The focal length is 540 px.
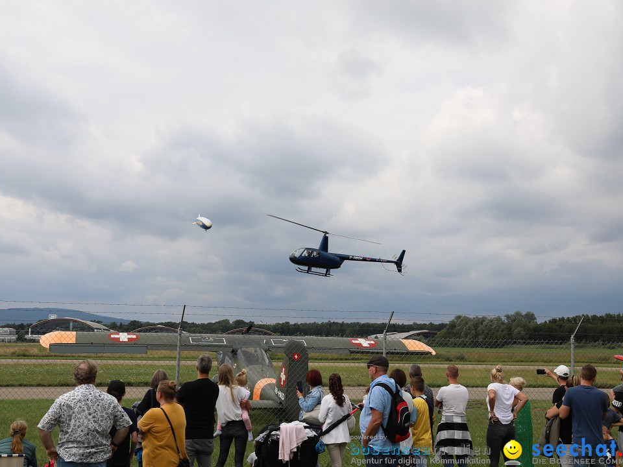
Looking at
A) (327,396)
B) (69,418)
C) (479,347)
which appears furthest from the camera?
(479,347)

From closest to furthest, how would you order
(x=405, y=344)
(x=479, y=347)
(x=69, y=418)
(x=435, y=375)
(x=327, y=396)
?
1. (x=69, y=418)
2. (x=327, y=396)
3. (x=479, y=347)
4. (x=405, y=344)
5. (x=435, y=375)

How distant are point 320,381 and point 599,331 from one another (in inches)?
330

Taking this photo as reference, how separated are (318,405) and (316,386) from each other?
0.26 meters

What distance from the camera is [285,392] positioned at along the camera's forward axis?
970cm

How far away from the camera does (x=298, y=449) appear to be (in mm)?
5736

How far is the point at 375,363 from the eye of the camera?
548cm

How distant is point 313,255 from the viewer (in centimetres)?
3061

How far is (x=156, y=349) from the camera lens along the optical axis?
40.8ft

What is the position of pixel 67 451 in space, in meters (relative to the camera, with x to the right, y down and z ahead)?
(-1.94, 1.73, 4.26)

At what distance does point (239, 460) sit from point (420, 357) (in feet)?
29.6

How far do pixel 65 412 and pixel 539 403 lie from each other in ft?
46.0

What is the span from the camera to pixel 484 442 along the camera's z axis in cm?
943

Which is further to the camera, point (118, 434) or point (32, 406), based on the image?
point (32, 406)

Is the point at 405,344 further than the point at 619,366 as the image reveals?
No

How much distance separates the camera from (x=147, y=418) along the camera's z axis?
4900 millimetres

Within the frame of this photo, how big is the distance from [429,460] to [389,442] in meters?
2.60

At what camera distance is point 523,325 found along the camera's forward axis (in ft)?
37.8

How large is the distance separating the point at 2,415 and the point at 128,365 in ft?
40.0

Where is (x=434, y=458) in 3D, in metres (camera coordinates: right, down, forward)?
(1.55, 2.85, 6.85)

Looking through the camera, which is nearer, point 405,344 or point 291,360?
point 291,360

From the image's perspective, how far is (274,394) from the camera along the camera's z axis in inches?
403

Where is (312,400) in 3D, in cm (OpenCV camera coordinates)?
(1, 192, 621)
